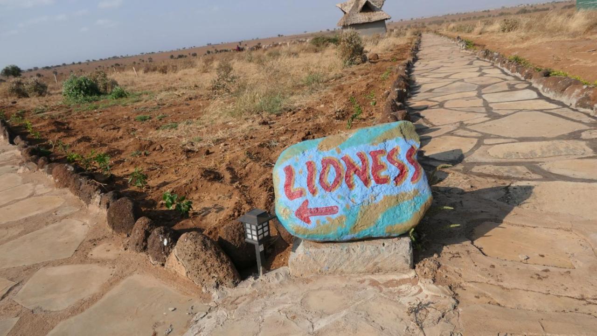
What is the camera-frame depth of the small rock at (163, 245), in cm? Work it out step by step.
Edges: (169, 227), (151, 262)
True size parallel to the image plane: about 32.1 cm
Apparent size = sqrt((169 - 151)^2 + (262 - 227)^2) = 39 px
Focal length: about 380 px
Depth = focal length * true size / apparent size = 380 * 32.1 / 39 = 312.8 cm
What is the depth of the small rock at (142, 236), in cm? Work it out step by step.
Edges: (148, 217), (134, 251)
True size parallel to the image plane: about 32.2 cm
Apparent size = sqrt((148 - 134)^2 + (251 - 217)^2) = 37 px
Depth = focal length * true size / apparent size = 380 * 32.2 / 37 = 330.7 cm
